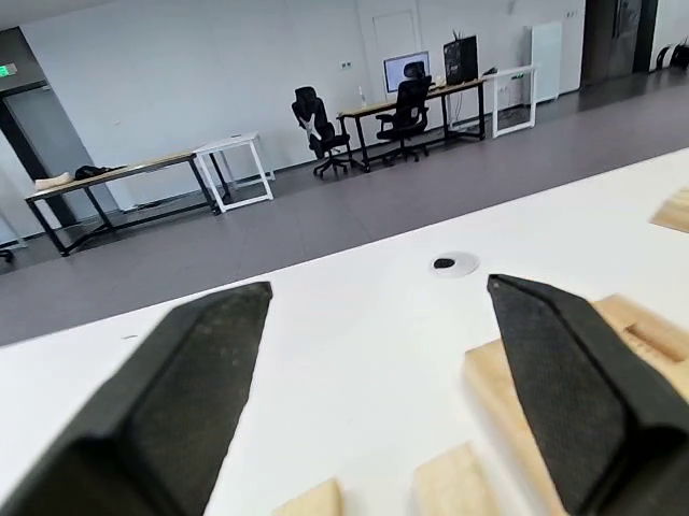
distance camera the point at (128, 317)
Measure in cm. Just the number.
46.0
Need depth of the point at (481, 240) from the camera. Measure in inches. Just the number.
18.6
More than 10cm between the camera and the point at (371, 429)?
Yes.
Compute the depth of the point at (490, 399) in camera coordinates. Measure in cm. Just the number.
22.4
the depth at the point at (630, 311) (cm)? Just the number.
26.5
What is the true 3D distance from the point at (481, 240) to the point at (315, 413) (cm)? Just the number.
34.0
